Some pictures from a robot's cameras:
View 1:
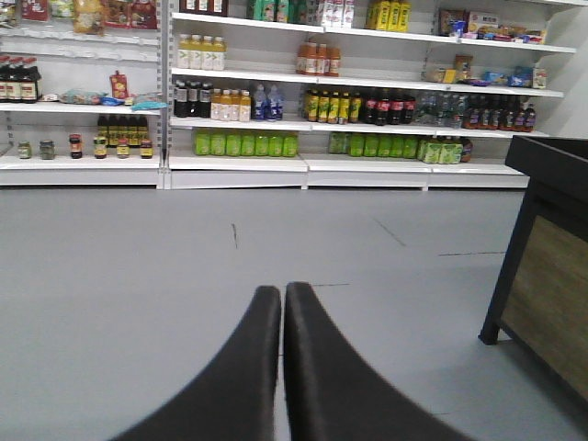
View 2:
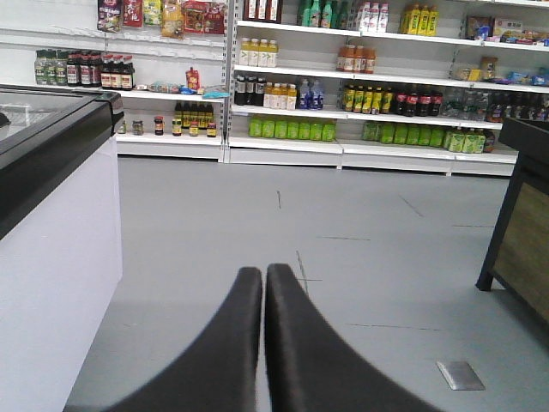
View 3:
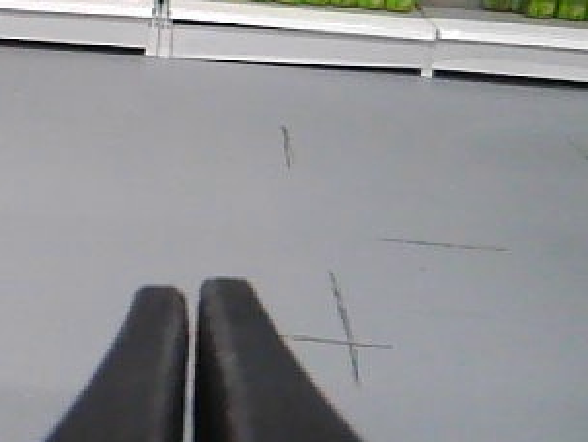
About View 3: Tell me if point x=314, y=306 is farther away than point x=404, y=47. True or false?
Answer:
false
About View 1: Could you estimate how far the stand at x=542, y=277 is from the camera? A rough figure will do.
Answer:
1.4 m
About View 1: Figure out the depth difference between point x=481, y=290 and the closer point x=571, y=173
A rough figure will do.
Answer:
0.7 m
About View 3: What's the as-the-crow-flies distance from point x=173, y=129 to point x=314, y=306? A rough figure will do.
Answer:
0.9 m
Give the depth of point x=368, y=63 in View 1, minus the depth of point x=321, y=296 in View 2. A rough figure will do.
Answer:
1.4 m
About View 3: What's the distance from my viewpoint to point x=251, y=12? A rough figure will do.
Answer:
3.1 m
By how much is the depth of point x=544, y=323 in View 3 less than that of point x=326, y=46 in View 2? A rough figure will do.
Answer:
1.3 m
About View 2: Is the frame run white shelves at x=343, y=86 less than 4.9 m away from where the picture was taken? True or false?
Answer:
true
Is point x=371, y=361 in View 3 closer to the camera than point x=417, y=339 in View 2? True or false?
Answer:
false
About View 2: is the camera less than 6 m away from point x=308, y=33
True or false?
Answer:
true
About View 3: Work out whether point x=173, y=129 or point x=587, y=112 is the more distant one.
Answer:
point x=587, y=112
